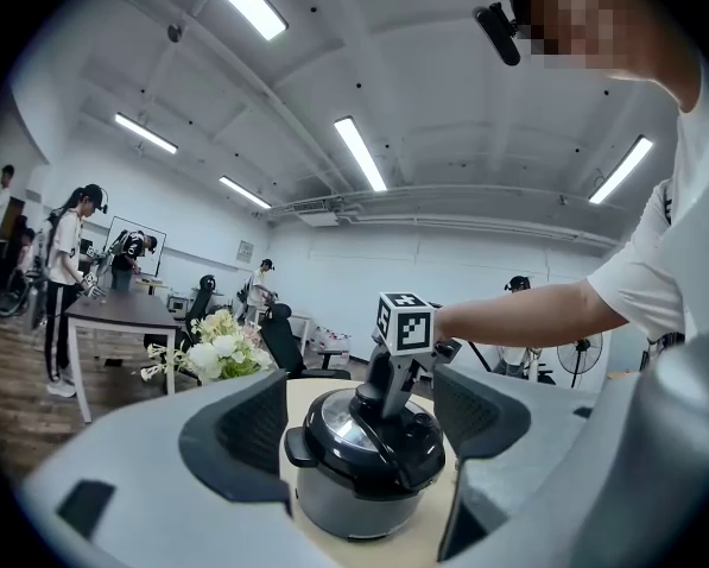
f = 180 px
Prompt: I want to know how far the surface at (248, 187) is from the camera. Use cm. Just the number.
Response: 384

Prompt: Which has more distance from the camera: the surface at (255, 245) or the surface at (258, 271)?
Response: surface at (255, 245)

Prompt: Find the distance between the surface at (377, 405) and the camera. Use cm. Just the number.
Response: 26

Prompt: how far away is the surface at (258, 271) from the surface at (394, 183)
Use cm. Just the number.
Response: 334

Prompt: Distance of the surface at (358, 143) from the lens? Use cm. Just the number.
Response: 171

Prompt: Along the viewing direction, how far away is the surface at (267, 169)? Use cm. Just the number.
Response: 328

